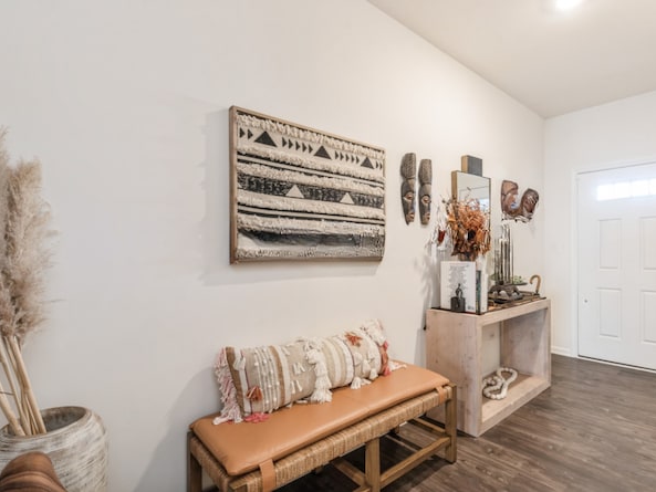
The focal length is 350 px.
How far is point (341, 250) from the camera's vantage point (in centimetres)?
208

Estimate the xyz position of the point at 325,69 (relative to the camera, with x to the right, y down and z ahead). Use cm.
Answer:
(-1, -104, 208)

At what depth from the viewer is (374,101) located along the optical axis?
234 cm

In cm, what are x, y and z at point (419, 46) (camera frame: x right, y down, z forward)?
(69, -150, 265)

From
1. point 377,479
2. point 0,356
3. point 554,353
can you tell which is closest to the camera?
point 0,356

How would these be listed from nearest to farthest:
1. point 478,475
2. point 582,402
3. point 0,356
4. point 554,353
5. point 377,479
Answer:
point 0,356 < point 377,479 < point 478,475 < point 582,402 < point 554,353

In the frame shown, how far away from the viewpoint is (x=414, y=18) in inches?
96.3

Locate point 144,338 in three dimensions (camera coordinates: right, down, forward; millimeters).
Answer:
(-753, 382, 1464)

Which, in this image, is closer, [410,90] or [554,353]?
[410,90]

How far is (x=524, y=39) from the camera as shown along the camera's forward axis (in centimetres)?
267

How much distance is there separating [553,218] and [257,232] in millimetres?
3903

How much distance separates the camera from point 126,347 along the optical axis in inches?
55.9

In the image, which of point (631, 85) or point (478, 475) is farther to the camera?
point (631, 85)

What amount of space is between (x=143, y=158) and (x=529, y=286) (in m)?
3.99

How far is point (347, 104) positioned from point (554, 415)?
267 cm

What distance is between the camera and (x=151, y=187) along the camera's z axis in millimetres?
1487

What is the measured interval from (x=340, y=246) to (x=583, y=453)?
1909mm

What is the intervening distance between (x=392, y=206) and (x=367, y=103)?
70 centimetres

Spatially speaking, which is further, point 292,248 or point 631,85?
point 631,85

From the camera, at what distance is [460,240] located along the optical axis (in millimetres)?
2540

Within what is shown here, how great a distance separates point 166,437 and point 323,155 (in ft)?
5.15

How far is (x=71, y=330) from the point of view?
1.31 m

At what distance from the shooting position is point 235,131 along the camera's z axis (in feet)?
5.50
